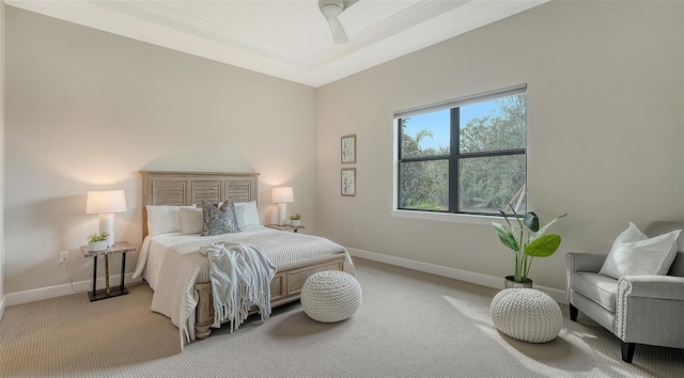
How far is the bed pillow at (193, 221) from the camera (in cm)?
384.1
